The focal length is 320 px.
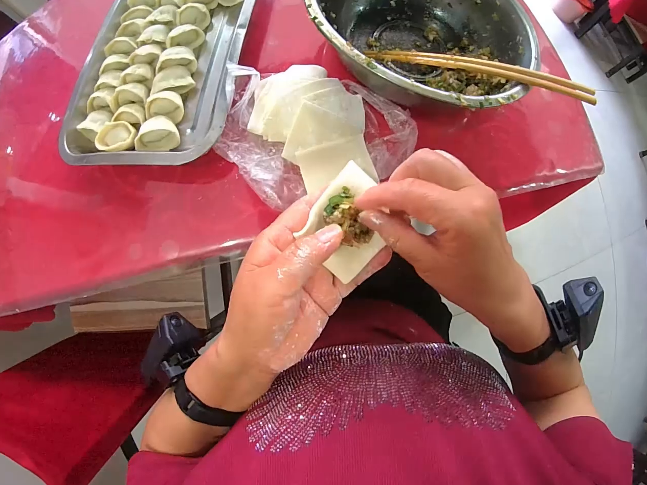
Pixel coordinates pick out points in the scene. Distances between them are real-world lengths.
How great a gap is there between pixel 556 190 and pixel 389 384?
516 millimetres

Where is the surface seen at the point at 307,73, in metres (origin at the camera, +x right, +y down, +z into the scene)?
(-0.012, -0.160, 0.267)

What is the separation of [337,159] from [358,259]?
104mm

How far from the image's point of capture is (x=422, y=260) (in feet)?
0.571

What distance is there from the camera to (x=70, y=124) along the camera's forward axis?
0.824ft

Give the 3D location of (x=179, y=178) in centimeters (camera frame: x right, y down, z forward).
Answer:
(-14.0, -6.4, 28.1)

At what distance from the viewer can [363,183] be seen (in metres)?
0.201

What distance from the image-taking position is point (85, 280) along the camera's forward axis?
0.276 m

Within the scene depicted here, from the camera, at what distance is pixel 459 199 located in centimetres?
14.7

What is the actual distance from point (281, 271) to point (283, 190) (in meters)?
0.120

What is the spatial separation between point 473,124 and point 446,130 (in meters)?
0.035

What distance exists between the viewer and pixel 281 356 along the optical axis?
0.193m

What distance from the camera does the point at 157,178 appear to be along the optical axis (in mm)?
281

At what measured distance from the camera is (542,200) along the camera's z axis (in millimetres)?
496

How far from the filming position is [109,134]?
0.258 meters

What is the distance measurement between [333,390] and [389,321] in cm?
17.9

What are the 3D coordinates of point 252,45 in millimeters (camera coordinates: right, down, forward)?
(-80, -240, 319)

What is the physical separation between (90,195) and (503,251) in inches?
15.24
